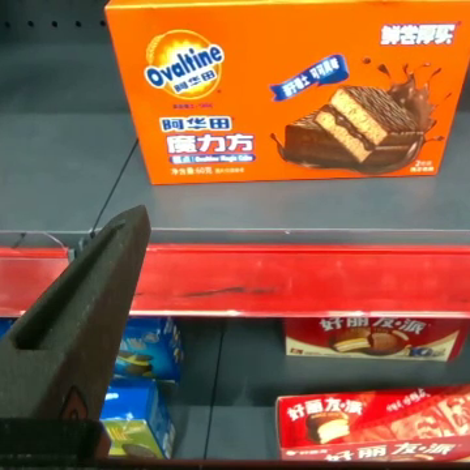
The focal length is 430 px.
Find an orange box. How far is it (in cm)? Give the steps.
Pixel: (285, 89)
Opposite edges: (127, 92), (460, 92)
Apparent size = 460 - 127 = 333 px
True size ≈ 17.6 cm
Distance = focal length * true size / apparent size = 430 * 17.6 / 333 = 22.7 cm
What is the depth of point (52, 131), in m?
0.323
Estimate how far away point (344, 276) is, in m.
0.235
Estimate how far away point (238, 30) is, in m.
0.202
